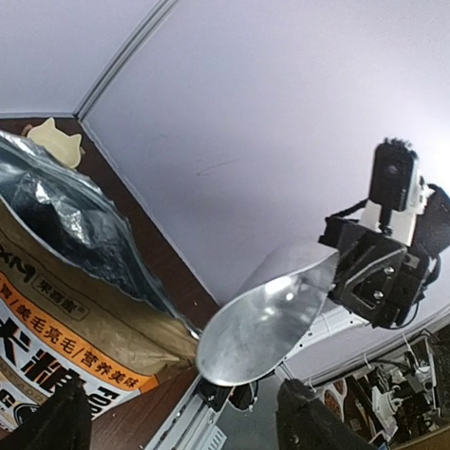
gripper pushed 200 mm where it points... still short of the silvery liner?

no

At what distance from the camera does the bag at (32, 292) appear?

approximately 183 mm

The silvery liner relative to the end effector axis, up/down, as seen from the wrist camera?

up 13 mm

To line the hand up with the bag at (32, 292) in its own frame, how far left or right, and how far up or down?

left 95 mm; down 24 mm

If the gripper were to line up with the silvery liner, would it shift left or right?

left

